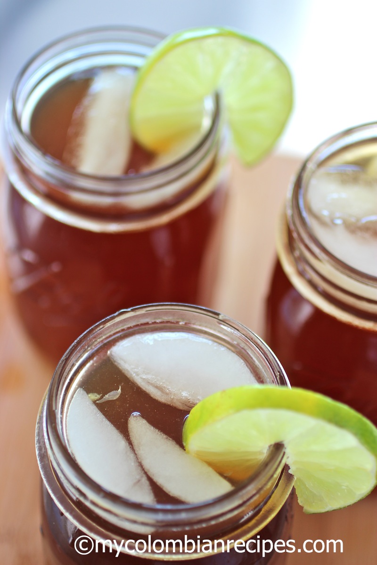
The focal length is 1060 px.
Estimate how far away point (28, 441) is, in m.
0.392
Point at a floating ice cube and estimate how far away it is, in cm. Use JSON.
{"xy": [180, 366], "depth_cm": 30.3}
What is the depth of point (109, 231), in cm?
36.1
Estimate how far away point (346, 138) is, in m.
0.363
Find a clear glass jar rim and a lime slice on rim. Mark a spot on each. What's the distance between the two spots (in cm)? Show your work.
Clear glass jar rim: pixel (128, 504), depth ≈ 26.6 cm
Lime slice on rim: pixel (203, 77), depth ≈ 36.5 cm
Offset across the image ≈ 12.8 cm
Depth offset = 36.5 - 26.6 = 9.9 cm
Straight-line distance = √(offset across the image² + depth offset²) = √(12.8² + 9.9²) = 16.2 cm
